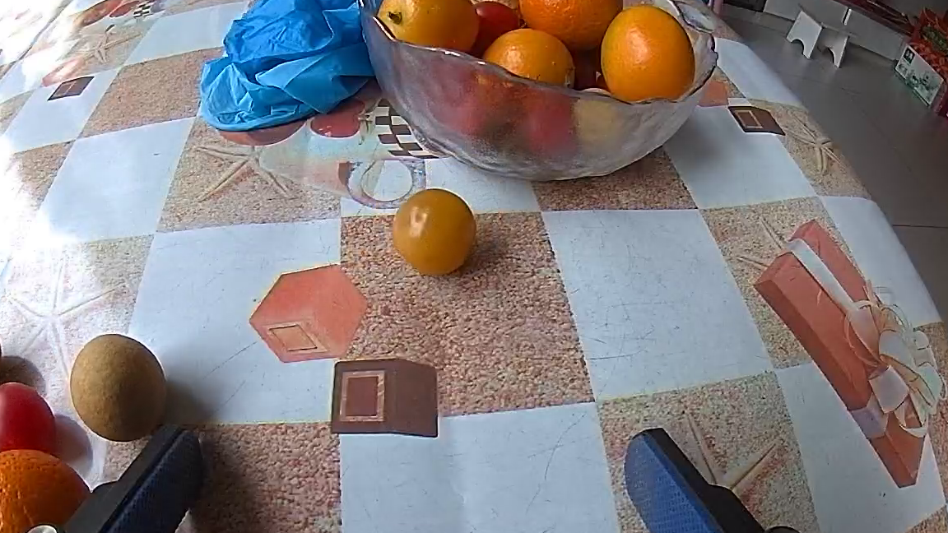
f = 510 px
If I exchange the positions of the small orange seen at (433, 229) and the red tomato seen at (20, 419), which way does the red tomato seen at (20, 419) travel in this photo, right or left? Return JSON.
=> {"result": "right"}
Would the red tomato seen at (20, 419) have to shift right in the image to move horizontally toward the small orange seen at (433, 229)? Return JSON.
=> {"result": "yes"}
After a vertical flip (top swapped with bottom), which half of the image would the crumpled blue plastic bag seen at (291, 44) be in, left or right? Return JSON.
=> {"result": "left"}
Ranked by vertical place in the image, with rank 1 nearest the top edge, which of the small orange seen at (433, 229) or the red tomato seen at (20, 419) has the higher-numbered rank? Return JSON.
=> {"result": "the red tomato"}
